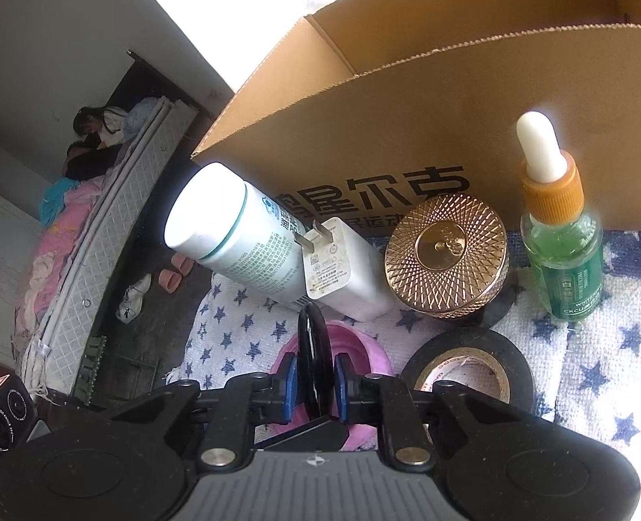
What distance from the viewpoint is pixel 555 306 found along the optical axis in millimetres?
111

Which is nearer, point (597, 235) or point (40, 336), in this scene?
point (597, 235)

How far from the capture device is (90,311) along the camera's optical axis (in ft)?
4.529

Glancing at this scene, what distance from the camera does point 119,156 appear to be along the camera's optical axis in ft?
5.839

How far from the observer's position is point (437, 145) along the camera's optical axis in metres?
0.126

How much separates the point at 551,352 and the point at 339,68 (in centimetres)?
31.2

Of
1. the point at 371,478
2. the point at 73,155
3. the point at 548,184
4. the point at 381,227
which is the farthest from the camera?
the point at 73,155

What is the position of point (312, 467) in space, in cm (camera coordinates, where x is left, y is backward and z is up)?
(0.1, -5.4, -3.8)

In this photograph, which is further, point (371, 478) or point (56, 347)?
point (56, 347)

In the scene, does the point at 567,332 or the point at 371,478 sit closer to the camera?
the point at 371,478

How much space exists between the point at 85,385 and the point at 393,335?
138.1 centimetres

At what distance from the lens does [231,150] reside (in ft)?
0.576

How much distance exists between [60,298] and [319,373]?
1728 millimetres

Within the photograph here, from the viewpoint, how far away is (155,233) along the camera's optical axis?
70.43 inches

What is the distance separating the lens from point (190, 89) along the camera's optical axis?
6.212ft

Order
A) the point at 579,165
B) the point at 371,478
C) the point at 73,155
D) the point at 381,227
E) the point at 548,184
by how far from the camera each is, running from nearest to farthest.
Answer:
the point at 371,478 < the point at 548,184 < the point at 579,165 < the point at 381,227 < the point at 73,155

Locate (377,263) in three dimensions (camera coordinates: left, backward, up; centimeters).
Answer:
(-3.1, -17.8, -0.2)

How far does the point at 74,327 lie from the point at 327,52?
1660 mm

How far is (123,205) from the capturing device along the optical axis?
157.9cm

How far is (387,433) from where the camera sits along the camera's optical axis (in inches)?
2.45

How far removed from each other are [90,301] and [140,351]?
37.0 cm

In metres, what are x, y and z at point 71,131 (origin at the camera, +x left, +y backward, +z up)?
(2.305, -2.301, 1.250)

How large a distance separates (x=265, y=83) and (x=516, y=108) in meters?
0.200
